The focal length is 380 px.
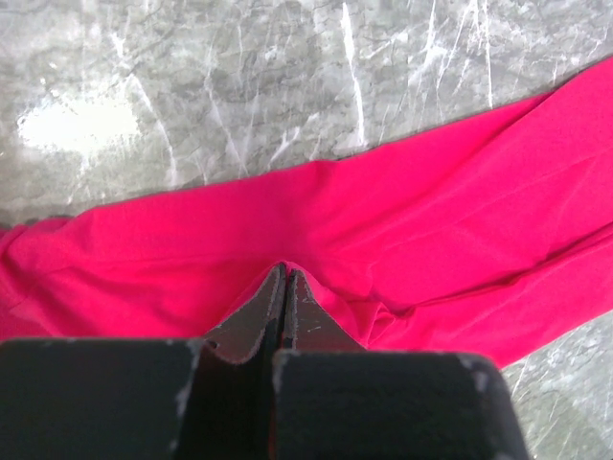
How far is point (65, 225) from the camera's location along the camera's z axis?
191 millimetres

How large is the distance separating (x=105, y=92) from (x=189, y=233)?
0.086 meters

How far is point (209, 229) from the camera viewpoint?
22.2 cm

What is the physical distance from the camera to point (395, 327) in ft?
0.986

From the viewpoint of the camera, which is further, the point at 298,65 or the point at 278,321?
the point at 298,65

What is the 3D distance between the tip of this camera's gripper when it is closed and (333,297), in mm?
122

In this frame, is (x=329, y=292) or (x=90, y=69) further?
(x=329, y=292)

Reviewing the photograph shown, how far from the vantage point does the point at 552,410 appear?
0.419m

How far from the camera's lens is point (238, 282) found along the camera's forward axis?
0.790ft

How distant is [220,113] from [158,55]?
43 millimetres

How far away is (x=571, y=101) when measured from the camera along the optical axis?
29.0cm

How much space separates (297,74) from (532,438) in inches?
18.21

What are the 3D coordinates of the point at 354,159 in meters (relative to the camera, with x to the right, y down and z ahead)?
(0.032, -0.047, 0.243)

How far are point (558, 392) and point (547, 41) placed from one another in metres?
0.363

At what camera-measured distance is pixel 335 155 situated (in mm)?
248

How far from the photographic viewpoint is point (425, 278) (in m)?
0.298

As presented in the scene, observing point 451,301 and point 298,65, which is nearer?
point 298,65

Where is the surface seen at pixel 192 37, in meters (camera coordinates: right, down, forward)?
(-0.061, -0.105, 0.202)

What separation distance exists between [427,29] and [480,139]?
0.085 metres

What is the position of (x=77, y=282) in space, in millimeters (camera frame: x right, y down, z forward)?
(-123, 27, 201)

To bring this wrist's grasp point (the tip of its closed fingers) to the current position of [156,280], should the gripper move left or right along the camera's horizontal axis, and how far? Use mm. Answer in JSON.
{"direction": "left", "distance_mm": 82}

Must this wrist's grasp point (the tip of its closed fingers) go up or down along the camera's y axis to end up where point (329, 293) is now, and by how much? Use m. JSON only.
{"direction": "down", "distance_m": 0.025}

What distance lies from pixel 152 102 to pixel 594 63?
340mm

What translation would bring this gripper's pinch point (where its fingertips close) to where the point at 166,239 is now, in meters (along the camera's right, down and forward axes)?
(-0.073, -0.014, 0.064)

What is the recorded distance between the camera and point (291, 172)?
9.23 inches

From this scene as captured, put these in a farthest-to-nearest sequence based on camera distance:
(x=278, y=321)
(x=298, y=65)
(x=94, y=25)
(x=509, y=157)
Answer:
1. (x=509, y=157)
2. (x=298, y=65)
3. (x=94, y=25)
4. (x=278, y=321)

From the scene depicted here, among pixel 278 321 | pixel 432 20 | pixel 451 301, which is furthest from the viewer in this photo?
pixel 451 301
